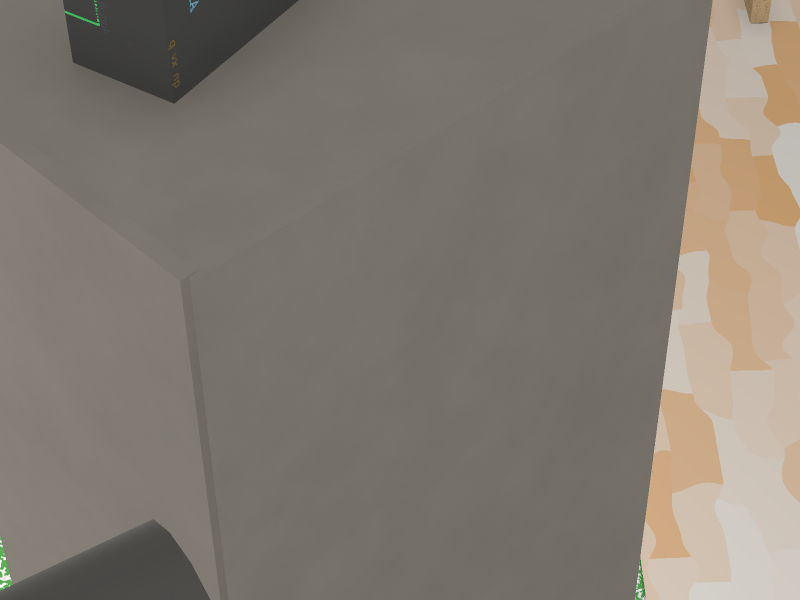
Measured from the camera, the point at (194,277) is 71.2 centimeters away.
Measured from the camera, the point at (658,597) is 228.2 centimeters away.
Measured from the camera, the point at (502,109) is 80.5 centimeters away.
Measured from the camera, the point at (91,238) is 75.3 centimeters away.
